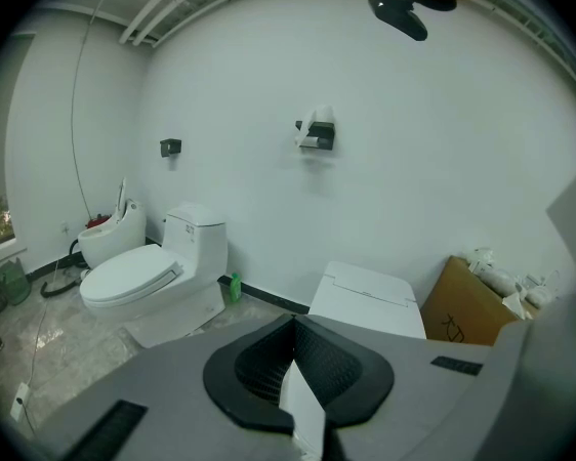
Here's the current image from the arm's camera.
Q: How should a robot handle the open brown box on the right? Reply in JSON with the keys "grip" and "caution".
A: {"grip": "support it from the sides or underneath", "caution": "keep it upright so the items piled at the top don't fall out"}
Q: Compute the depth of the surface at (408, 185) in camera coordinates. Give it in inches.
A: 24 inches
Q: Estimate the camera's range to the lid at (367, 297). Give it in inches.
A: 20 inches
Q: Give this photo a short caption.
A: Toilets in a white-walled room
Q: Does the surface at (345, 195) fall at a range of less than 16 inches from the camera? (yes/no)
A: no
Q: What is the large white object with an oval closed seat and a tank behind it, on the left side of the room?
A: It is a white toilet with its lid closed.
